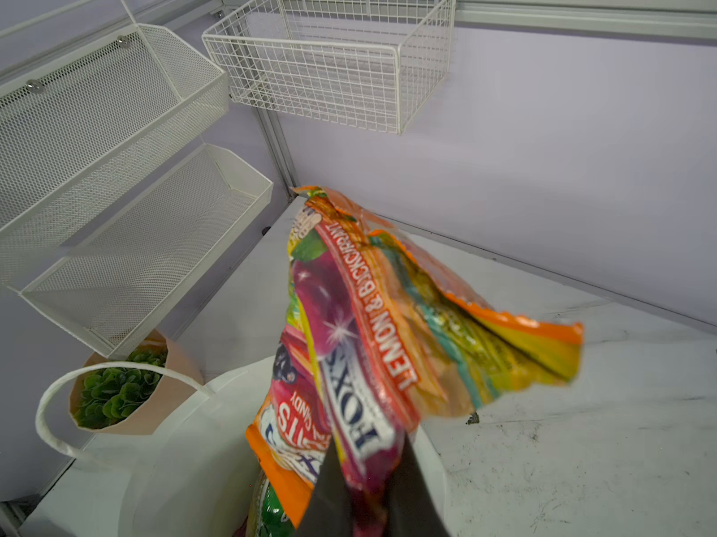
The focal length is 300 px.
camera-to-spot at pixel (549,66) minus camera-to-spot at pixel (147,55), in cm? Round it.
-6

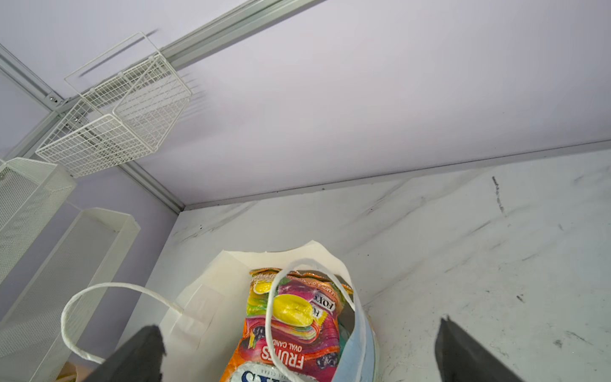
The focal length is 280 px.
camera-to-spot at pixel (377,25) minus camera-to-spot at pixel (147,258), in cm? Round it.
-41

